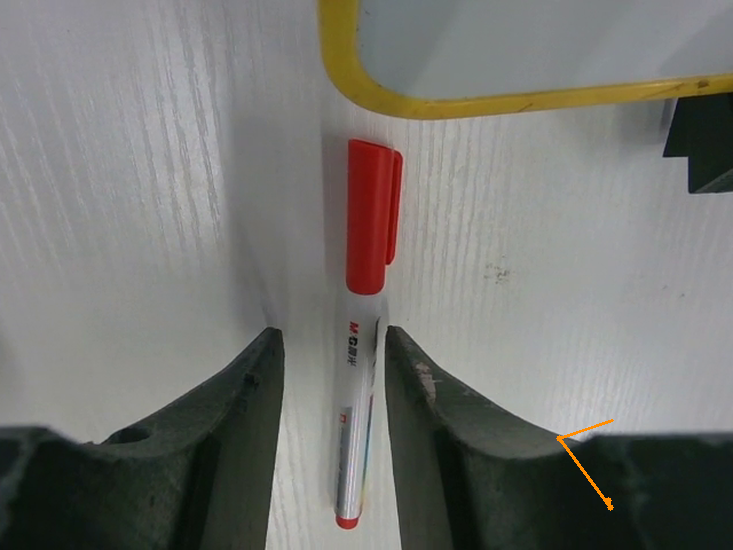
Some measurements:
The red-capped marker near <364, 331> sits 1.1 cm from the gripper's fingertips.
